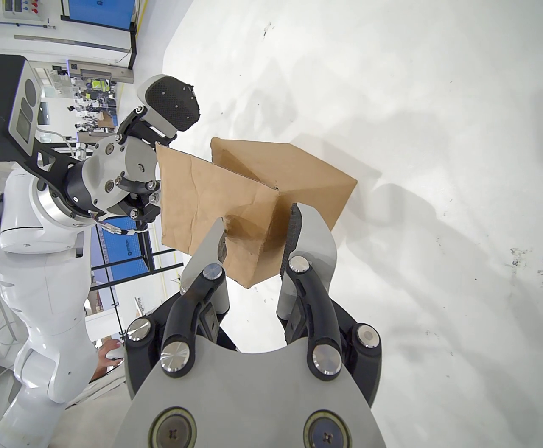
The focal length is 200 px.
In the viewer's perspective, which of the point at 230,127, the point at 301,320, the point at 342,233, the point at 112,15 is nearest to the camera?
the point at 301,320

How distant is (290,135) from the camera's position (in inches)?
7.57

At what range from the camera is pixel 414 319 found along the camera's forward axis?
0.128 m

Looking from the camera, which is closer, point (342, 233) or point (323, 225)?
point (323, 225)

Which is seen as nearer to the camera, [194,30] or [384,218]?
[384,218]

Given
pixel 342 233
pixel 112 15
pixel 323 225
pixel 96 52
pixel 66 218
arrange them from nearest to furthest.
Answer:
pixel 323 225
pixel 342 233
pixel 66 218
pixel 112 15
pixel 96 52

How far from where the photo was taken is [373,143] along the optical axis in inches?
5.22

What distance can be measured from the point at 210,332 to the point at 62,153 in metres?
0.239

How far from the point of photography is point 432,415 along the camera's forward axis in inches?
4.76

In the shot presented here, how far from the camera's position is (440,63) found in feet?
0.314

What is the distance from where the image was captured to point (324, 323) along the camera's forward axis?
2.56 inches

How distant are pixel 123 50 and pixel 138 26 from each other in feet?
1.378

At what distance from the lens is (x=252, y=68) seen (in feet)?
0.716

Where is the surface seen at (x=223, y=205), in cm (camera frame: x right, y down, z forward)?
(-2.1, -0.7, 12.2)

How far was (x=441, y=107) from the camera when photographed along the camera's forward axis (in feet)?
0.328

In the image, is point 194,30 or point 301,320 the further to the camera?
point 194,30

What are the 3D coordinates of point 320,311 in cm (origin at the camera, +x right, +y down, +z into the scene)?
(2.1, 3.2, 6.8)

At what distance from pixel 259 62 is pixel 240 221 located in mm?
188

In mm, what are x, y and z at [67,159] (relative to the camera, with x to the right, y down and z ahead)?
(-192, -59, 201)

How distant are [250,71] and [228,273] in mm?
217

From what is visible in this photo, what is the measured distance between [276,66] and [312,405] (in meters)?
0.240

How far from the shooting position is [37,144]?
17.3 cm

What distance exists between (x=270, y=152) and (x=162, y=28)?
2.579m
